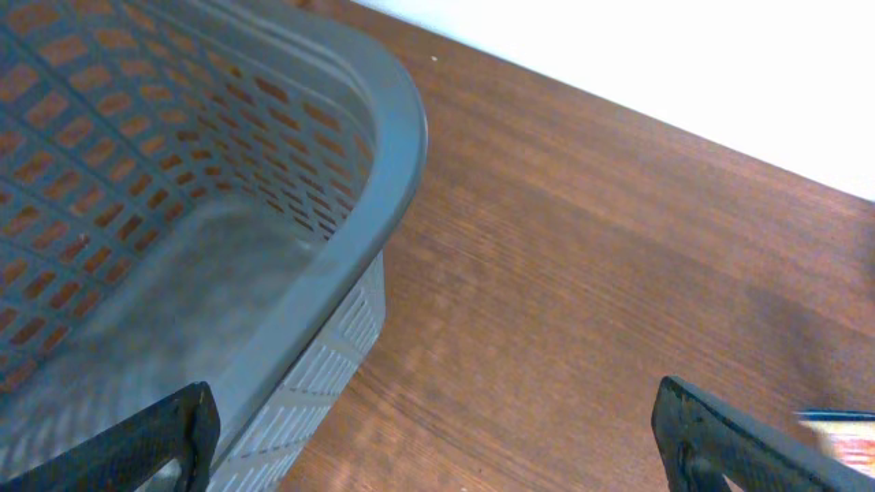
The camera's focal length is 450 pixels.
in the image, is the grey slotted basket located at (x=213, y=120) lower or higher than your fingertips Higher.
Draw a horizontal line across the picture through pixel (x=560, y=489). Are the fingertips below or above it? Above.
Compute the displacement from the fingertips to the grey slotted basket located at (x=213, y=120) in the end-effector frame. 6.9 inches left / 0.4 inches up / 10.9 inches forward.
